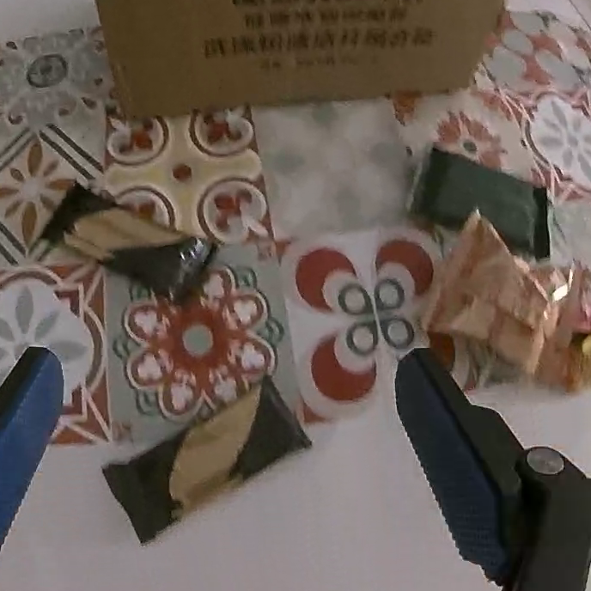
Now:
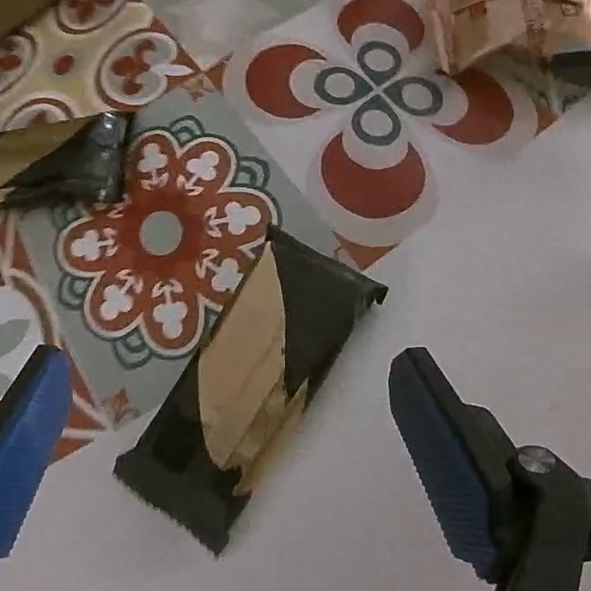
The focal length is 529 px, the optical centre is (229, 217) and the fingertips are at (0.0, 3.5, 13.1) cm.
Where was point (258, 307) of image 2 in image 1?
[237, 419]
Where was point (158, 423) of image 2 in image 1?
[146, 455]
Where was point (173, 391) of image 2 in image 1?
[164, 441]
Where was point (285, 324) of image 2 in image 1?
[247, 436]
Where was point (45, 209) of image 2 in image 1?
[127, 279]
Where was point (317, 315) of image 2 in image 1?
[267, 441]
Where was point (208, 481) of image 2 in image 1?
[161, 501]
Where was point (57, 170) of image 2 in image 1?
[149, 260]
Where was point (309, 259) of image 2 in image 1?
[277, 404]
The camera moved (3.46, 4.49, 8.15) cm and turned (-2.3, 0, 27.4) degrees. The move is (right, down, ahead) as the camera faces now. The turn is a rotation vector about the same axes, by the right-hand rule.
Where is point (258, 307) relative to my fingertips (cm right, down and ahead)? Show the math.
Same point in image 1: (237, 419)
Lens distortion: too large to triangulate
Estimated depth ≈ 14.5 cm
Right of the camera = (x − centre x) × depth ÷ focal length = (258 − 229) × 14.5 ÷ 529 = 0.8 cm
Down from the camera = (y − centre y) × depth ÷ focal length = (307 − 217) × 14.5 ÷ 529 = 2.5 cm
From the fingertips = (right, down, depth) − fingertips = (0.8, 2.5, 14.5) − (0.0, 3.5, 13.1) = (0.8, -1.0, 1.4) cm
Between the fingers? no
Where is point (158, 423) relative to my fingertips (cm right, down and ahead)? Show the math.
Same point in image 1: (146, 455)
Lens distortion: too large to triangulate
Estimated depth ≈ 14.0 cm
Right of the camera ≈ -2.0 cm
Down from the camera ≈ 5.8 cm
From the fingertips = (right, down, depth) − fingertips = (-2.0, 5.8, 14.0) − (0.0, 3.5, 13.1) = (-2.0, 2.3, 0.9) cm
Between the fingers? no
